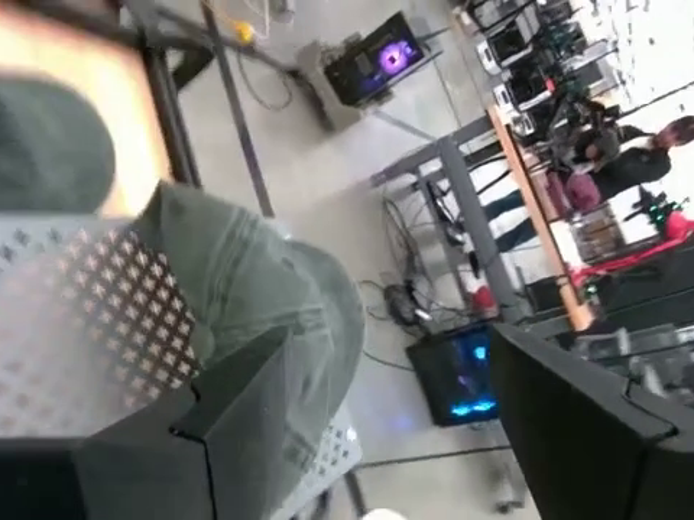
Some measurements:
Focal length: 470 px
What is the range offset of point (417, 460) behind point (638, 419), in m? 2.16 m
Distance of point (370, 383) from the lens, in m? 2.14 m
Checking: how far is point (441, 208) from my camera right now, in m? 2.93 m
